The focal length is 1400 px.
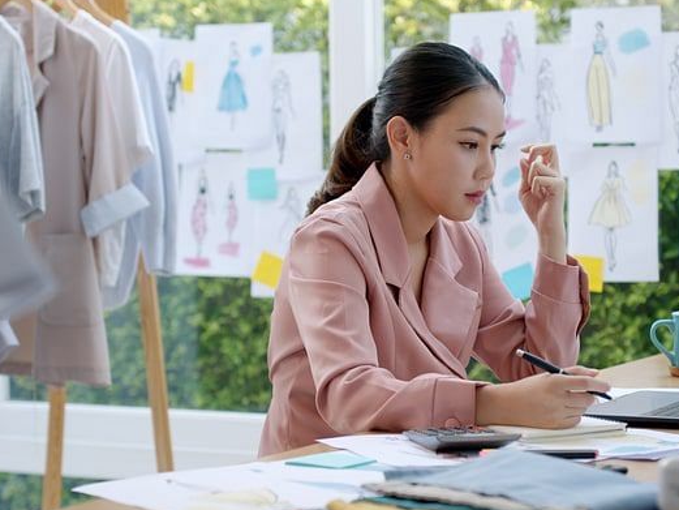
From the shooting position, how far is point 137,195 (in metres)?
3.17

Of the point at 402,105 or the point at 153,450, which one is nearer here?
the point at 402,105

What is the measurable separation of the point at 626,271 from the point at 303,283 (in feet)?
5.03

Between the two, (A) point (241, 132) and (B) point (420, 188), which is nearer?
(B) point (420, 188)

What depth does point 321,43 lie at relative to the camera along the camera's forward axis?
12.3ft

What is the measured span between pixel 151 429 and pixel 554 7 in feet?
5.27

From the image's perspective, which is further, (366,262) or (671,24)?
(671,24)

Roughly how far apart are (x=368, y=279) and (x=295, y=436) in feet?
0.90

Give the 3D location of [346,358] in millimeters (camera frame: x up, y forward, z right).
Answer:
(-149, 2022, 10)

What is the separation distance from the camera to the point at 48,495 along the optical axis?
3331 mm

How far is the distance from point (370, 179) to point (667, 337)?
49.8 inches

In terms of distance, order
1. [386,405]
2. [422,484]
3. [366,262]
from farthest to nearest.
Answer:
[366,262] > [386,405] > [422,484]

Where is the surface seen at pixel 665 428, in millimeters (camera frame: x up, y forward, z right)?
(-230, 1829, 432)

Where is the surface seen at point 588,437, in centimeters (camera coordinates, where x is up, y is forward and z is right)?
(-23, 174, 31)

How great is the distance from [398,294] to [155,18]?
1844mm

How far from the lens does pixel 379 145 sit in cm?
249

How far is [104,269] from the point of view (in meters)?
3.22

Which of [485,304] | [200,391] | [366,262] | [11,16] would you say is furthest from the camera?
[200,391]

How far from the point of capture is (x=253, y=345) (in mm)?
3844

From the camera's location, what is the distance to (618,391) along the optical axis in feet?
7.21

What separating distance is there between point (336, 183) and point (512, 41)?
3.80 feet

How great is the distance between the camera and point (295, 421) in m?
2.20

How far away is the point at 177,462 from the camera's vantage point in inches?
152
